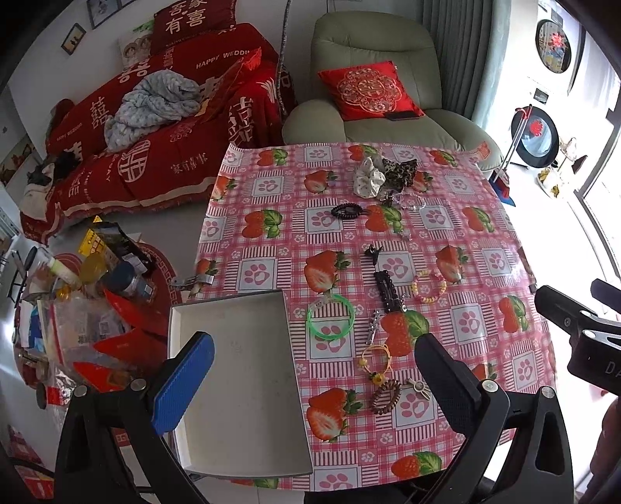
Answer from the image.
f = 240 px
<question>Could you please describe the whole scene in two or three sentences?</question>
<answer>A table with a patterned pink and red cloth holds an empty white tray and a scattering of bracelets and hair accessories, with dark robot arms reaching in from the bottom and right. Behind it are a sofa draped in a red patterned cover and a green armchair with a red cushion. Jars and packets are crowded together on the left, and front-loading machines stand at the upper right.</answer>
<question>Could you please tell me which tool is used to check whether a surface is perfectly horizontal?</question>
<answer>A spirit level.</answer>
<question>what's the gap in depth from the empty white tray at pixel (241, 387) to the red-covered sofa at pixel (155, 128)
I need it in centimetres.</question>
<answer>71.7 cm</answer>
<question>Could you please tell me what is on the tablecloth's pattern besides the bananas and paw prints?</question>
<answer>Those are strawberries, not bananas.</answer>
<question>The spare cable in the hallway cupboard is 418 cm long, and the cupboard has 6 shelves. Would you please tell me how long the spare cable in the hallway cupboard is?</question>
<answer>The spare cable is 418 cm long.</answer>
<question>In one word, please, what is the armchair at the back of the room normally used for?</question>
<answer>Sitting</answer>
